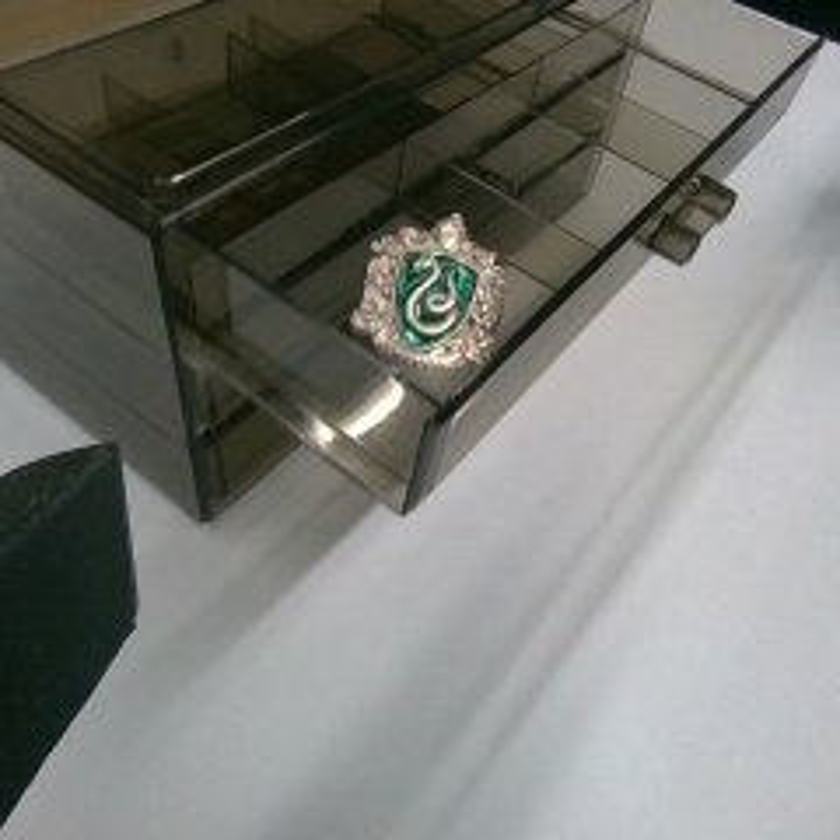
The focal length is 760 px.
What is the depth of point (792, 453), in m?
0.273
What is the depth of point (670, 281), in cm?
32.7
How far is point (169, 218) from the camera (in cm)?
14.2
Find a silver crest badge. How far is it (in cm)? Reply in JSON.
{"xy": [425, 316], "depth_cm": 17.2}
